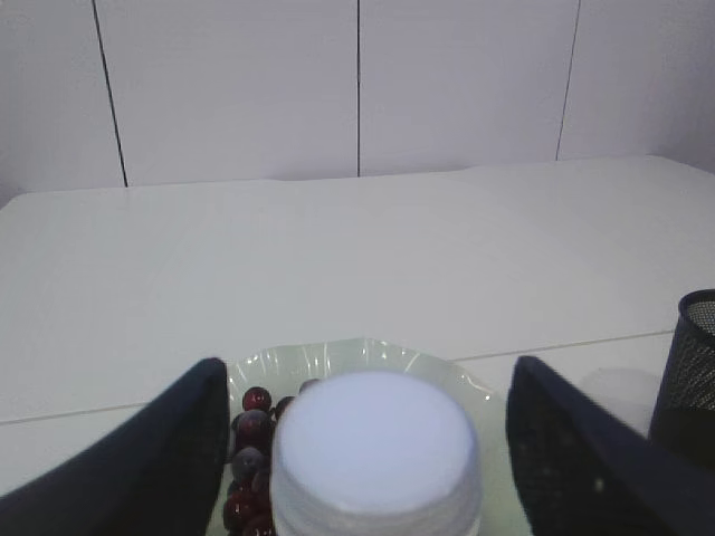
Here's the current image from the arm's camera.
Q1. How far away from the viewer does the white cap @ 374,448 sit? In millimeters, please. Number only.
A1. 97

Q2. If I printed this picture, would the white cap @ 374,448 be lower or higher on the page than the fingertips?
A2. lower

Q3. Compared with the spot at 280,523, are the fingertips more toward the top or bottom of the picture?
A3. top

